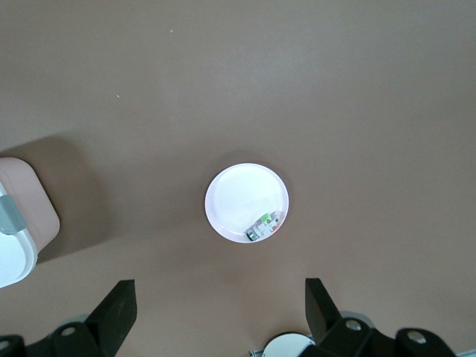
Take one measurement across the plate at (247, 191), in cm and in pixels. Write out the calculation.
Actual span ≈ 18.3 cm
Opposite edges: (205, 203), (288, 203)
Apparent span = 288 - 205 = 83 px
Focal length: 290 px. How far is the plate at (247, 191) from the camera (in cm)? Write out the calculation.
Depth = focal length * actual span / apparent span = 290 * 18.3 / 83 = 63.9 cm
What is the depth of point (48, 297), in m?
0.686
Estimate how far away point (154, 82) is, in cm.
57.8
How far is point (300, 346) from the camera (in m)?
0.710
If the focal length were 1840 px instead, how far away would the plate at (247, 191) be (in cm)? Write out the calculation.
Depth = focal length * actual span / apparent span = 1840 * 18.3 / 83 = 405.7 cm
